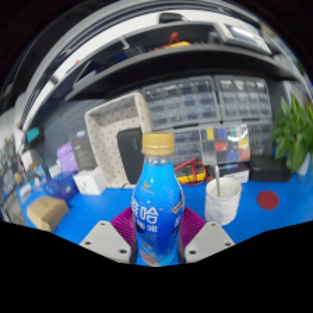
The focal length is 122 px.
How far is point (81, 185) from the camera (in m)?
0.482
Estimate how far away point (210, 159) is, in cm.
39.9
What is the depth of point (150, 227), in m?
0.097
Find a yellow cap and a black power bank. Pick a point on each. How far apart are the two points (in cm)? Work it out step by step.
Yellow cap: pixel (158, 143), depth ~ 9.4 cm
Black power bank: pixel (123, 140), depth ~ 41.8 cm
Offset in the image plane ~ 12.8 cm
Depth offset = 41.8 - 9.4 = 32.4 cm
Straight-line distance = sqrt(offset in the image plane**2 + depth offset**2) = sqrt(12.8**2 + 32.4**2) = 34.8 cm
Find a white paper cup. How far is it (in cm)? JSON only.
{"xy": [222, 200], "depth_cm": 19.2}
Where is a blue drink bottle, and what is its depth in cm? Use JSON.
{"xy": [157, 210], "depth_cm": 9.3}
